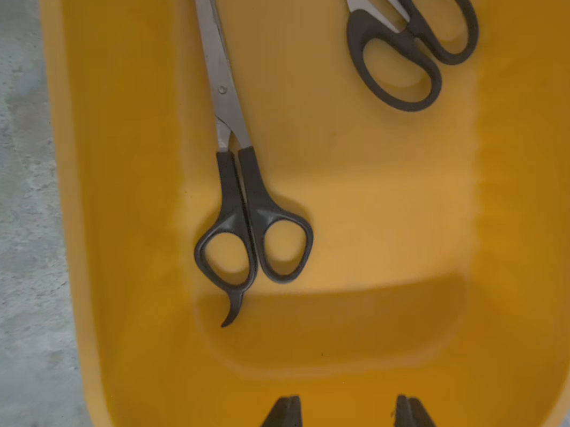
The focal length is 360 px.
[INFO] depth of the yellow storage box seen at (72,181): 111 millimetres
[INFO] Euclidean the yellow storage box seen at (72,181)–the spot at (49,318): 98 millimetres
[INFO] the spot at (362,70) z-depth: 150 millimetres
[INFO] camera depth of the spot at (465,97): 151 millimetres
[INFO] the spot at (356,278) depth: 168 millimetres
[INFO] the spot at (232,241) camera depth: 170 millimetres
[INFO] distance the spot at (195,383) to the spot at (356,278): 80 millimetres
